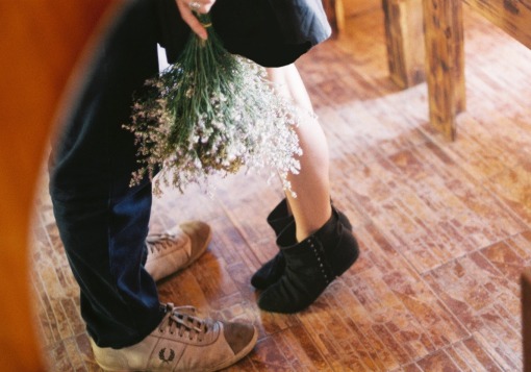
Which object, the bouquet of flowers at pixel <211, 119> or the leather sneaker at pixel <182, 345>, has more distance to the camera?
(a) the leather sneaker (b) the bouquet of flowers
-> a
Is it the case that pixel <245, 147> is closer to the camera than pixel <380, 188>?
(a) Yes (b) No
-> a
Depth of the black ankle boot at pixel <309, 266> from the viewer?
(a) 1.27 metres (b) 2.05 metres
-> b
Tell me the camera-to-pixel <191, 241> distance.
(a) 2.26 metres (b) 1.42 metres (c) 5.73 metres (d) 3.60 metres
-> a
